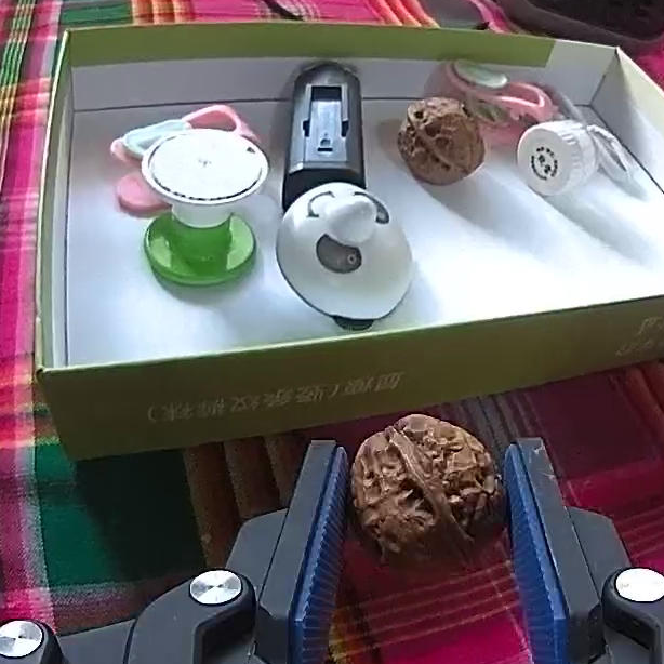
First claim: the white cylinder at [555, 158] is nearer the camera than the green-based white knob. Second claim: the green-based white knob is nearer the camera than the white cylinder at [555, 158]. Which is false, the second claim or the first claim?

the first claim

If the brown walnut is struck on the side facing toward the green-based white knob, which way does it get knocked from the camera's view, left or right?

right

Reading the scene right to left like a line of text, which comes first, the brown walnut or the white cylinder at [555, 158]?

the white cylinder

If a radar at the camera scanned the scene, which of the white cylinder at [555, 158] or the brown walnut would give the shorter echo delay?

the brown walnut

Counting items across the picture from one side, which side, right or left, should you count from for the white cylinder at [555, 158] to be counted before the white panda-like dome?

right

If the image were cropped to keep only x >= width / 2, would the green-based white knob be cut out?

yes

